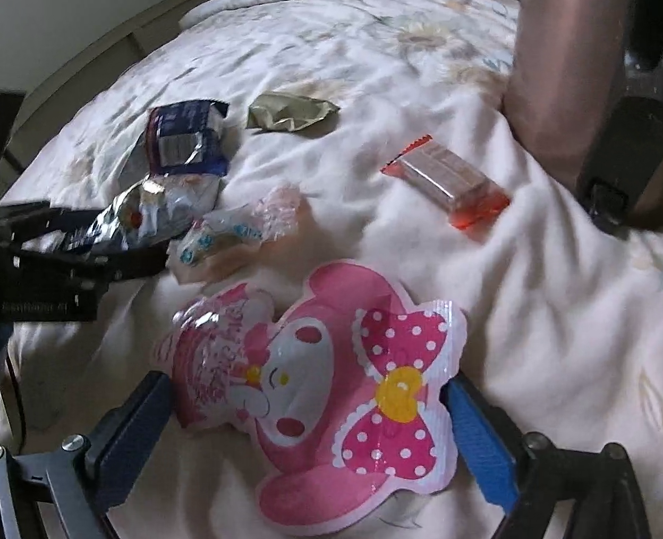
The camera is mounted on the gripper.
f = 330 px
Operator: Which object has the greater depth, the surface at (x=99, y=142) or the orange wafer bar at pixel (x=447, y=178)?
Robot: Probably the surface at (x=99, y=142).
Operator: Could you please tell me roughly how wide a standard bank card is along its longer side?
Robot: About 8.6 centimetres
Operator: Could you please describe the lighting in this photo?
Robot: Fairly dim and uneven
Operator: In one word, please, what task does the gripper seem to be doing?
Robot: Grasping
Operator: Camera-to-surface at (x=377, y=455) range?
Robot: About 3.6 inches.
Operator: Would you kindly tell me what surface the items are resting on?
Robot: They are resting on wrinkled, pale fabric with a faint floral pattern.
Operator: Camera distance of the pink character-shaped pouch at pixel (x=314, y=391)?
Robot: Depth: 4.1 inches.
